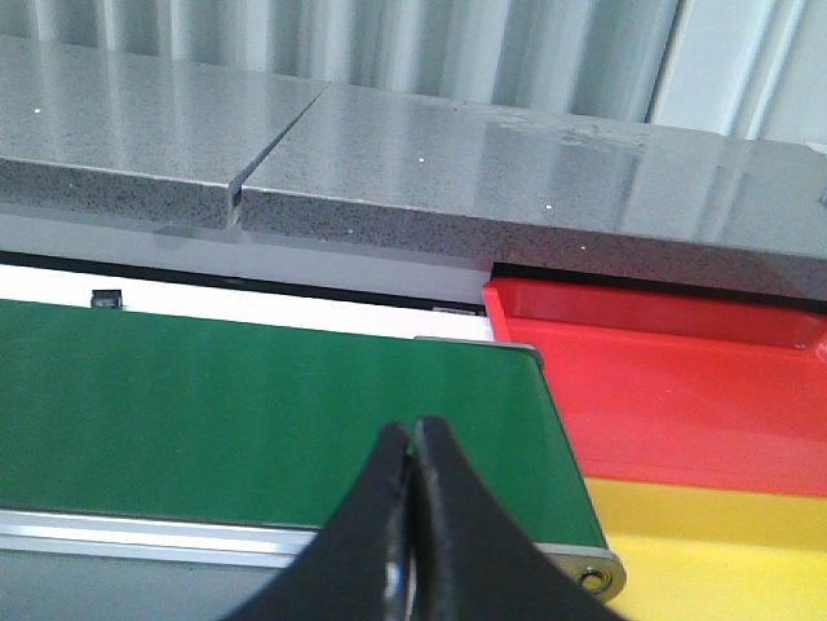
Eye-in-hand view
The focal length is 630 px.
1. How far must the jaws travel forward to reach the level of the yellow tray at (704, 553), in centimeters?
17.8 cm
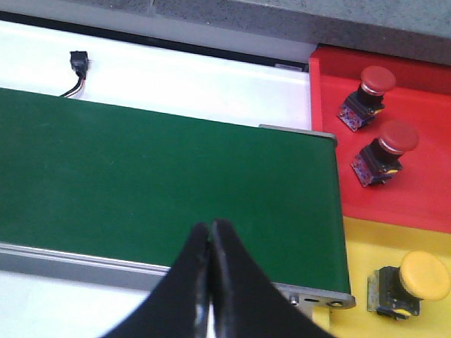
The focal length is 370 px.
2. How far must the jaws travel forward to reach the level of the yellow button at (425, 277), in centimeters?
13.2 cm
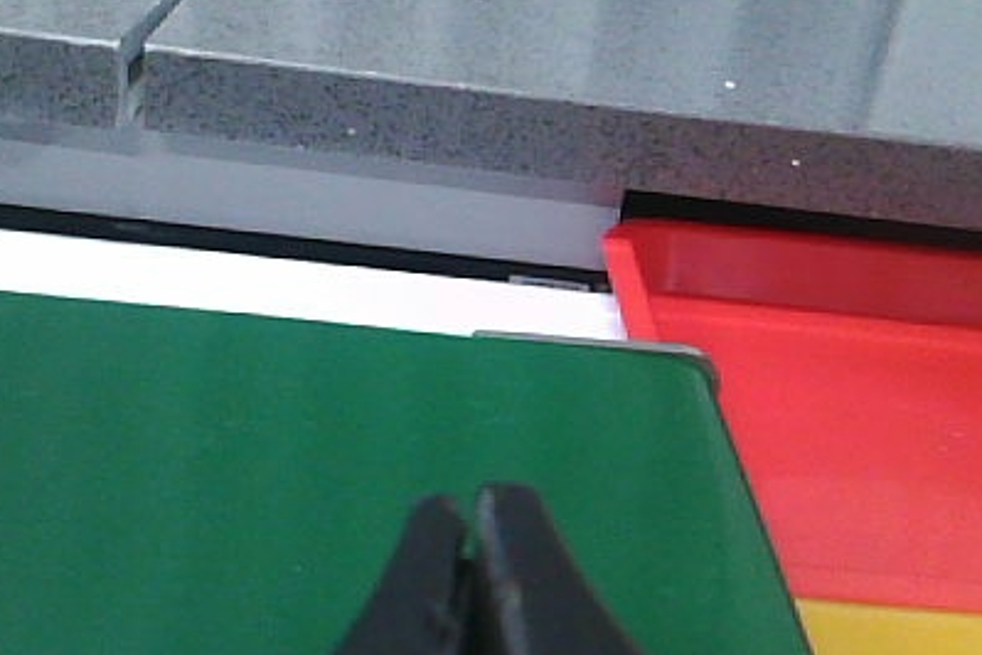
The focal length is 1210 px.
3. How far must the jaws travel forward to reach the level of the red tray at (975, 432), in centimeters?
34.2 cm
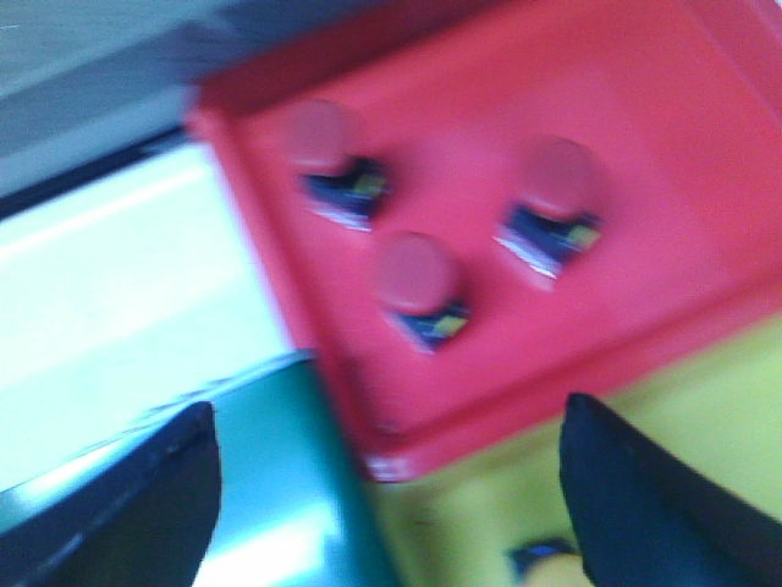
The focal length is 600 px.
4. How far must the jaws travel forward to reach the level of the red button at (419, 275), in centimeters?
14.7 cm
